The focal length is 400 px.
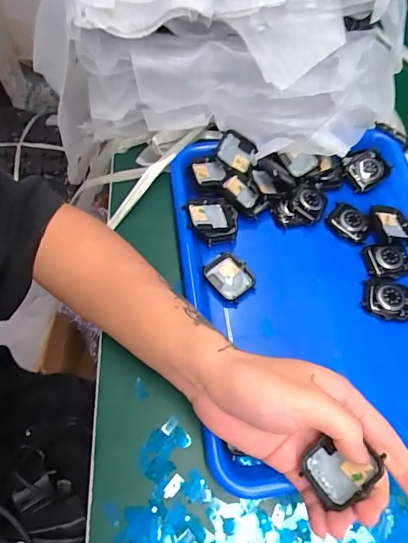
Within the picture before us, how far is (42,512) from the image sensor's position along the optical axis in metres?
0.374

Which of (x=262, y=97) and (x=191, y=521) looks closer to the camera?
(x=191, y=521)

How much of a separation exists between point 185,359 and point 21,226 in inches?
6.96

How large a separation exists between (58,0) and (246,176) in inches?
9.59

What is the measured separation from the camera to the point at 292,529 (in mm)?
292

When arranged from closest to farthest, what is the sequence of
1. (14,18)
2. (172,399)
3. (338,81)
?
(172,399) < (338,81) < (14,18)

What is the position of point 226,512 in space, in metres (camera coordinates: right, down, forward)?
(0.017, 0.181, 0.297)

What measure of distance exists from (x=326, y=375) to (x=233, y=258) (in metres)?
0.159

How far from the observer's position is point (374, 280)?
37.5cm

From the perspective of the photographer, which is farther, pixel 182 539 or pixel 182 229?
pixel 182 229

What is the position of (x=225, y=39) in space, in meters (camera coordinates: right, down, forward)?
(0.019, -0.210, 0.358)

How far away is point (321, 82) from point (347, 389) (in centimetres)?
28.3

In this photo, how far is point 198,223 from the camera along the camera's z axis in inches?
15.17

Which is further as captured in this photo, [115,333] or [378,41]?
[378,41]

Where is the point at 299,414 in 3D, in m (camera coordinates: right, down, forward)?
(0.056, 0.084, 0.232)

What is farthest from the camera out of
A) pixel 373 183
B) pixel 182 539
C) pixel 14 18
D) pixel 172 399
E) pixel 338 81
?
pixel 14 18

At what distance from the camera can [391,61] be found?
1.237ft

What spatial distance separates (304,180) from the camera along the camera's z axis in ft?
1.381

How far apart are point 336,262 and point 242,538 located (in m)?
0.252

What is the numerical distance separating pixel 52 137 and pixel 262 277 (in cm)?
93.6

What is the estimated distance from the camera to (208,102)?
0.411 meters

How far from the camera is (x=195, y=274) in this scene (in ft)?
1.240

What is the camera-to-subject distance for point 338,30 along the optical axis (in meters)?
0.346
